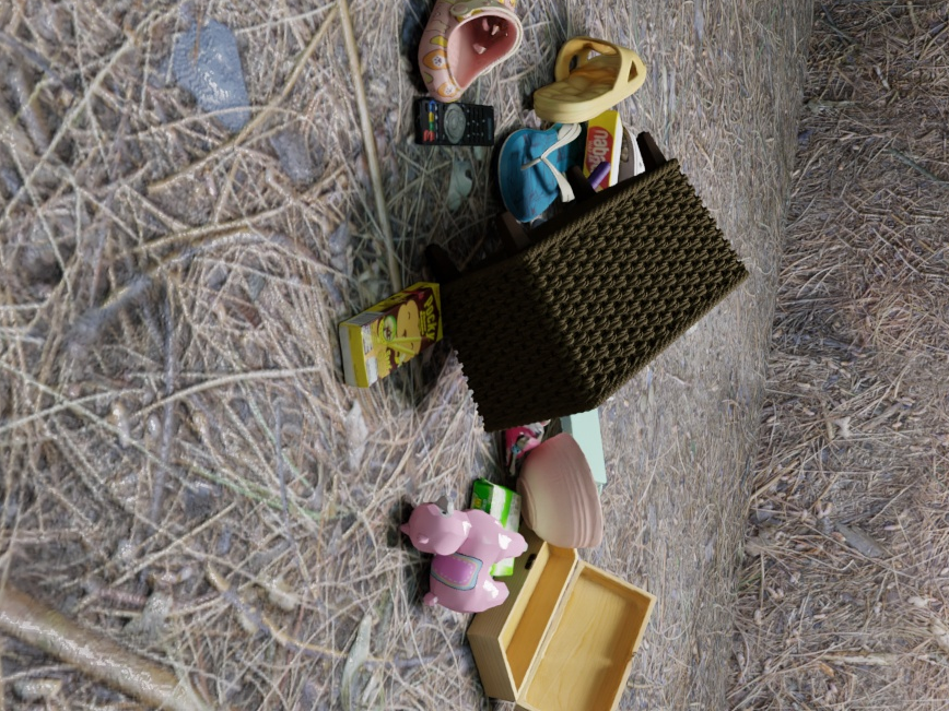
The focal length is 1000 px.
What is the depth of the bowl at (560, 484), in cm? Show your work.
Edge pixels: (561, 433), (561, 548)
Actual size ≈ 14.5 cm
Size in the image = 548 − 433 = 115 px
Distance = focal length × actual size ÷ size in the image = 1000 × 14.5 ÷ 115 = 126.1 cm
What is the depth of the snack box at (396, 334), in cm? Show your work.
Edge pixels: (341, 360), (441, 308)
Actual size ≈ 10.8 cm
Size in the image = √((441 − 341)² + (360 − 308)²) = 113 px
Distance = focal length × actual size ÷ size in the image = 1000 × 10.8 ÷ 113 = 95.6 cm
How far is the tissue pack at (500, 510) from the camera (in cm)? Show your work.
Edge pixels: (495, 483), (495, 577)
Actual size ≈ 11.3 cm
Size in the image = 577 − 483 = 94 px
Distance = focal length × actual size ÷ size in the image = 1000 × 11.3 ÷ 94 = 120.2 cm
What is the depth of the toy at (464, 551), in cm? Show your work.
Edge pixels: (411, 544), (527, 544)
Actual size ≈ 12.4 cm
Size in the image = 527 − 411 = 116 px
Distance = focal length × actual size ÷ size in the image = 1000 × 12.4 ÷ 116 = 106.9 cm
